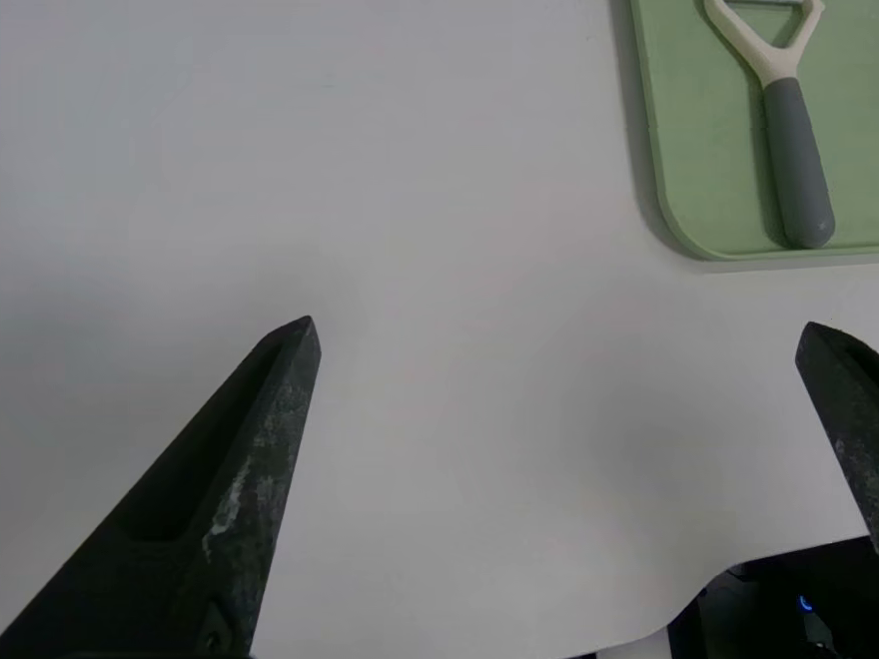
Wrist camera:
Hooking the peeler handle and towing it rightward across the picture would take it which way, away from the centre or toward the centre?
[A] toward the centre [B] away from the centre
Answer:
B
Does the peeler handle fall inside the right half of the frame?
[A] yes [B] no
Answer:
A
